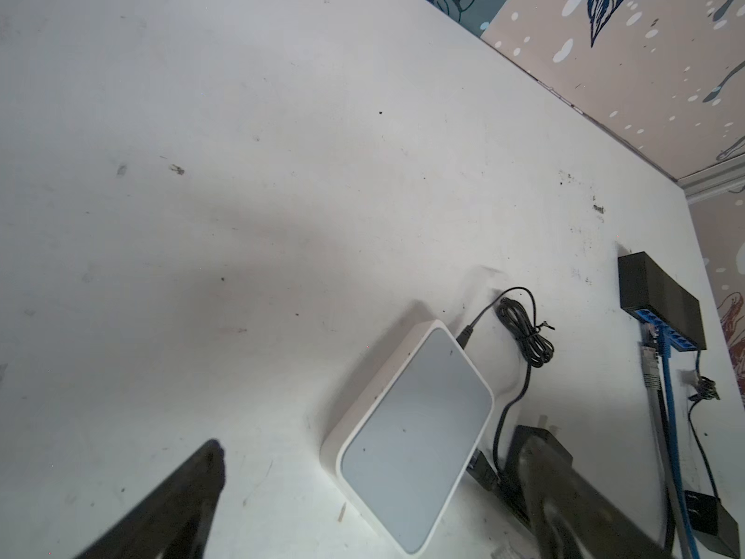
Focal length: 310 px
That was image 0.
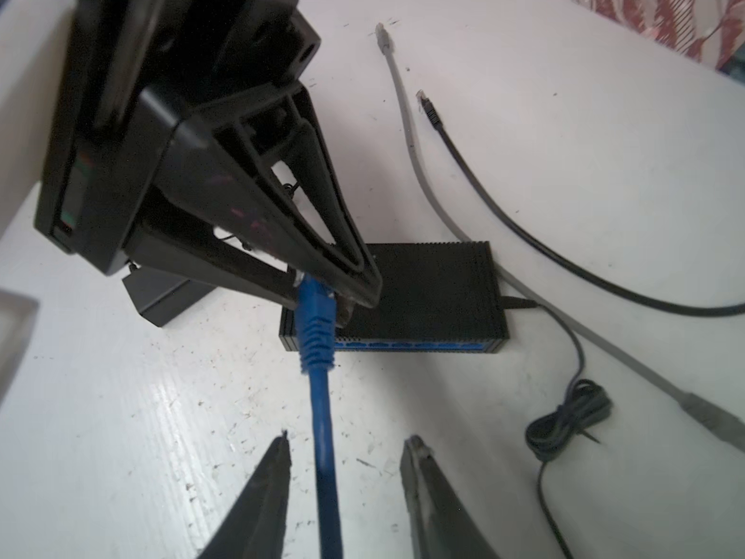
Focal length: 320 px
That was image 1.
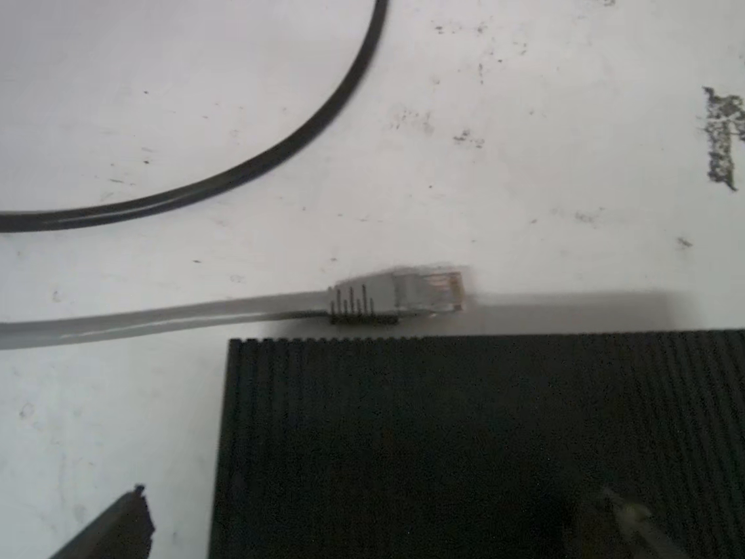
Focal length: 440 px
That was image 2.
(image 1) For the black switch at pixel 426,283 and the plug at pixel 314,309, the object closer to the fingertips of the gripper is the plug.
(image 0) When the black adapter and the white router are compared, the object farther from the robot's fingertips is the black adapter.
